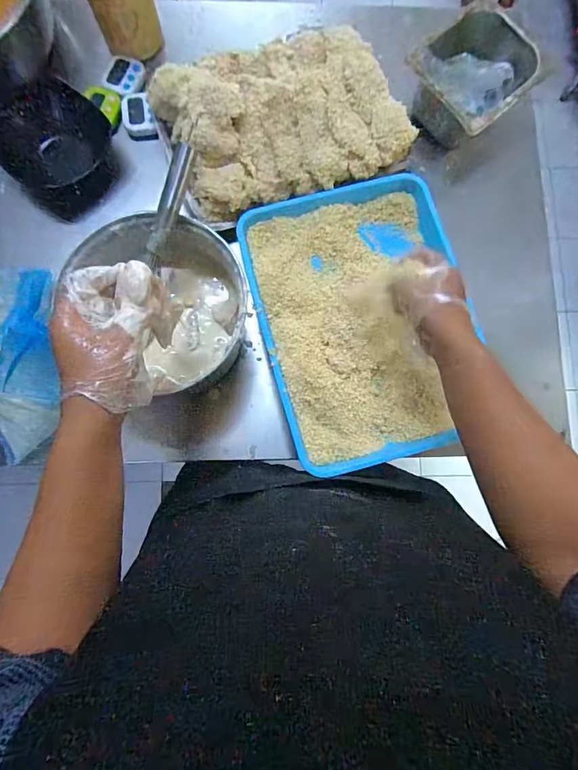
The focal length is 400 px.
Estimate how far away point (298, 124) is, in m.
0.56
